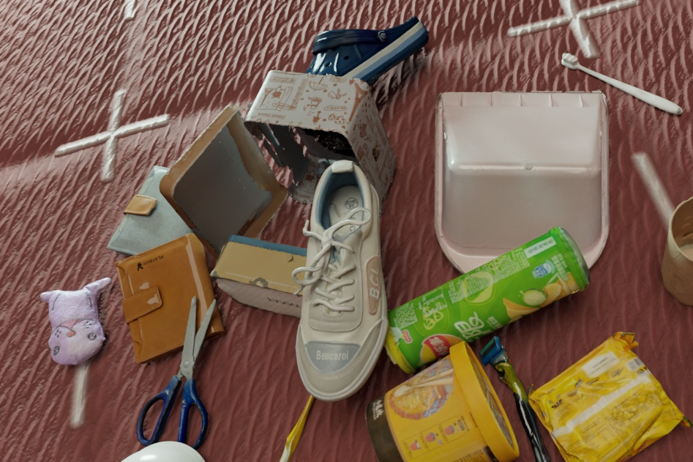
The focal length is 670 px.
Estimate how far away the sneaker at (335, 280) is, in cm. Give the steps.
Edge pixels: (335, 160), (344, 399)
Actual size across the line of sight ≈ 23.6 cm
Size in the image = √((344 − 335)² + (399 − 160)²) = 239 px
Depth = focal length × actual size ÷ size in the image = 670 × 23.6 ÷ 239 = 66.2 cm
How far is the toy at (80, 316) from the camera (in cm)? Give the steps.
Edge pixels: (75, 290), (75, 365)
Actual size across the line of sight ≈ 9.0 cm
Size in the image = 365 − 290 = 75 px
Depth = focal length × actual size ÷ size in the image = 670 × 9.0 ÷ 75 = 80.4 cm
